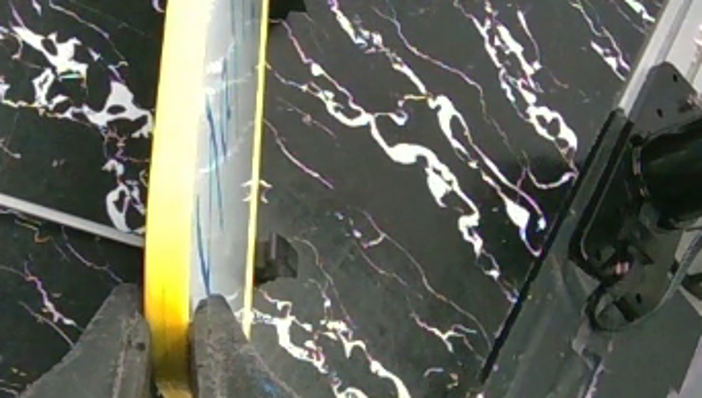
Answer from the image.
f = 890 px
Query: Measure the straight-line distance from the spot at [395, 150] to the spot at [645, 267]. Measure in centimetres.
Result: approx 18.5 cm
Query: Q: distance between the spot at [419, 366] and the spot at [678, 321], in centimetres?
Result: They're about 22.4 cm apart.
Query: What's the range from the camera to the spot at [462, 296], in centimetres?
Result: Somewhere near 51.2 cm.
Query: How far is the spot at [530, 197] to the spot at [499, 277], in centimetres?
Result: I get 6.3 cm.
